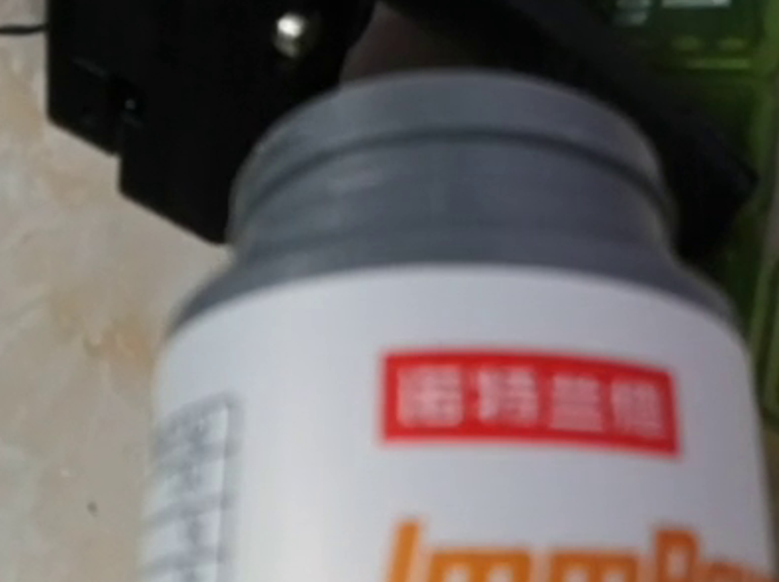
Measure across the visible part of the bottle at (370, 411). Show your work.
Actual size: about 4.5 cm
Edges: (157, 411), (756, 411)
Size in the image = 756 - 157 = 599 px
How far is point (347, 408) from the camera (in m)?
0.061
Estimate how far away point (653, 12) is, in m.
0.168
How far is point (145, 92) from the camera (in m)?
0.138
